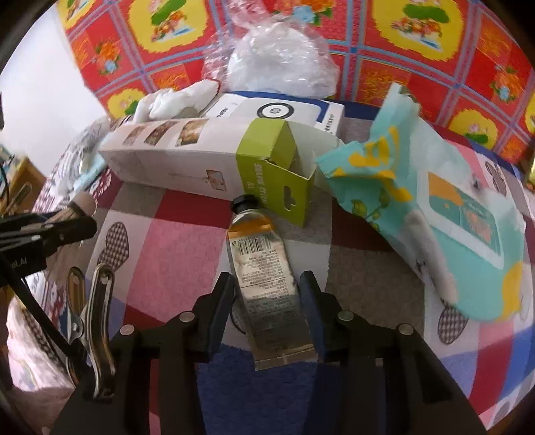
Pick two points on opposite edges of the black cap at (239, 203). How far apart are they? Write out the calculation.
Actual size ≈ 1.9 cm
Endpoints: (230, 206), (257, 199)
Apparent size = sqrt((257 - 230)^2 + (206 - 199)^2) = 28 px
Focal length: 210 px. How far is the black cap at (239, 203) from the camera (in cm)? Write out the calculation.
Depth = focal length * actual size / apparent size = 210 * 1.9 / 28 = 14.2 cm
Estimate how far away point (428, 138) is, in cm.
11.5
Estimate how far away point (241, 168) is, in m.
0.12
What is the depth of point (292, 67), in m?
0.15
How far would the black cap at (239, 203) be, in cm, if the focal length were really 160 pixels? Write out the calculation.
Depth = focal length * actual size / apparent size = 160 * 1.9 / 28 = 10.9 cm
